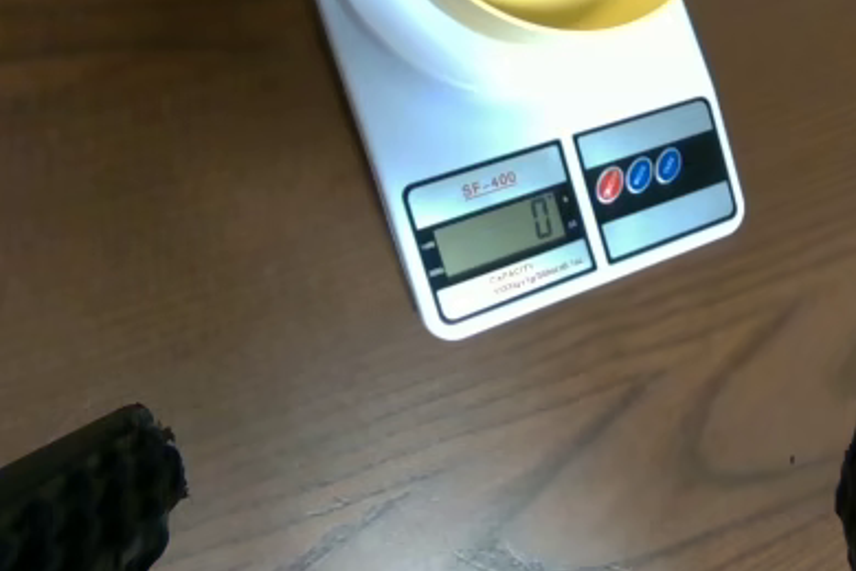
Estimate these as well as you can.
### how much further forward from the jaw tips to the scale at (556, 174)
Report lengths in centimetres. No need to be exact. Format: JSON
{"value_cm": 19}

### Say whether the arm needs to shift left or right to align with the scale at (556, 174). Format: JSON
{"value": "right"}

